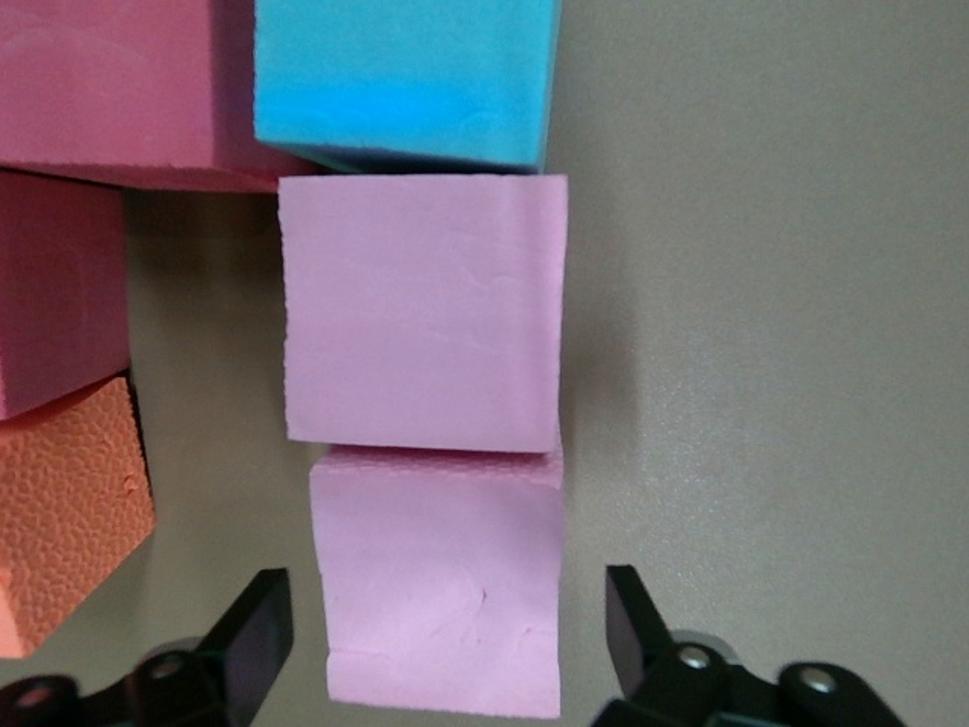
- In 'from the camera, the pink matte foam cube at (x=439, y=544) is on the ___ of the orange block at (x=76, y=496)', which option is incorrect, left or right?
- left
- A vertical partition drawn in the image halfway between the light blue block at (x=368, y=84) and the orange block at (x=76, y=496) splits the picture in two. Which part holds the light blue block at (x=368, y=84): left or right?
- right
